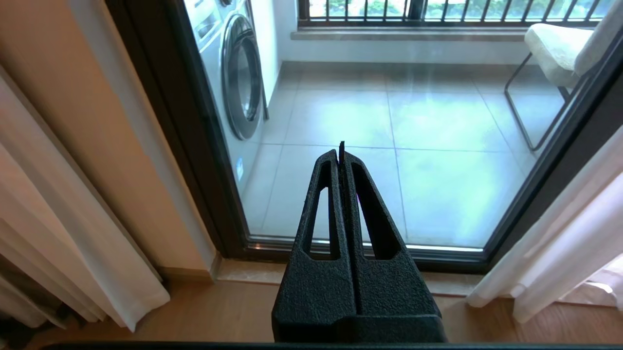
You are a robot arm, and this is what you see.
1. Check the photo: how much farther is pixel x=263, y=336 than pixel x=571, y=23 (inches)?
13.1
2. Estimate the distance from the camera to the chair at pixel x=555, y=48. Give it in inches.
22.1
3. What's the z-distance of pixel x=583, y=26 from the camera (inches)?
21.0
4. Tell me the distance between the camera and pixel x=545, y=23. Give it in inches.
21.5
5. What's the straight distance from pixel x=263, y=336 over to the chair at pixel x=555, y=48 (inches)?
36.9
